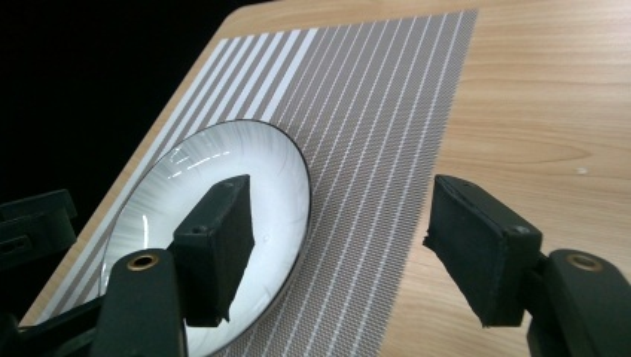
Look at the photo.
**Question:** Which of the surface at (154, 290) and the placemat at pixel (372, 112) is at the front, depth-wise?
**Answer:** The surface at (154, 290)

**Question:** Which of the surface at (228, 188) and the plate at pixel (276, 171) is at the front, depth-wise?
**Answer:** The surface at (228, 188)

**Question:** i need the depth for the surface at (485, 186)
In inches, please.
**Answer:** Around 7.3 in

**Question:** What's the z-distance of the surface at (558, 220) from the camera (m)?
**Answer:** Around 0.163 m

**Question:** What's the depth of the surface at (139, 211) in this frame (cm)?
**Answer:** Around 27.3 cm

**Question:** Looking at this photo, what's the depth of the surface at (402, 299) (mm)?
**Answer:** Around 176 mm

